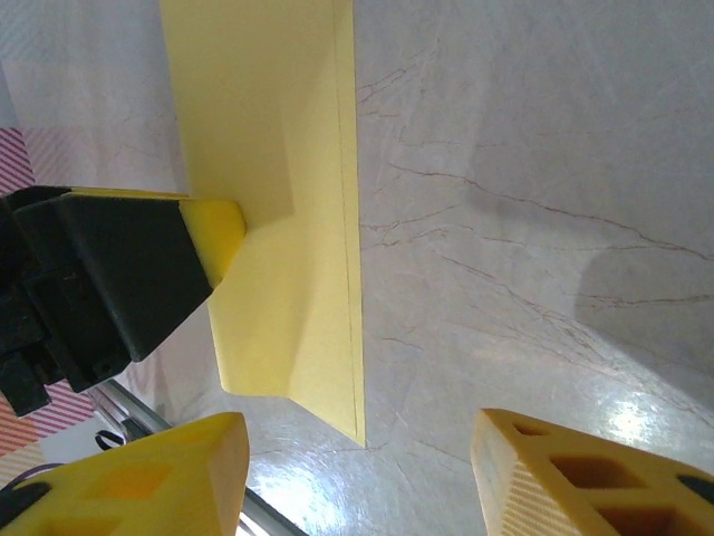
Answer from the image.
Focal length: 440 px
I want to know how far the spot at x=364, y=261 is from the camera.
a: 307 mm
b: 155 mm
b

quick q: the spot at x=250, y=122 farther from cam than the spot at x=377, y=135?
a: No
b: Yes
b

How much further away from here is the spot at x=21, y=352 than the spot at x=132, y=466?
a: 42 mm
b: 152 mm
c: 64 mm
d: 99 mm
c

distance the spot at x=103, y=170 and the spot at x=21, y=352
a: 169 mm
b: 250 mm
b

